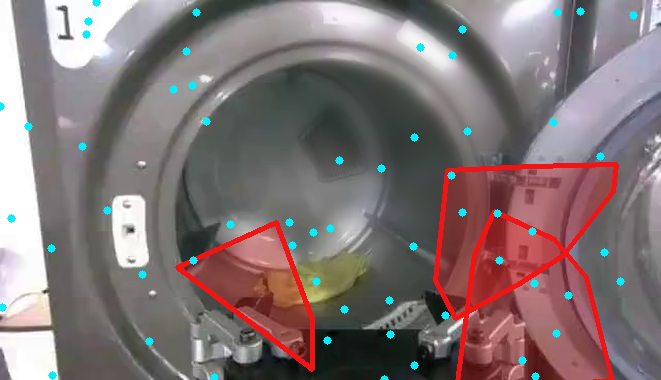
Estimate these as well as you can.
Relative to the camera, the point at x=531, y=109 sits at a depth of 0.196 m.
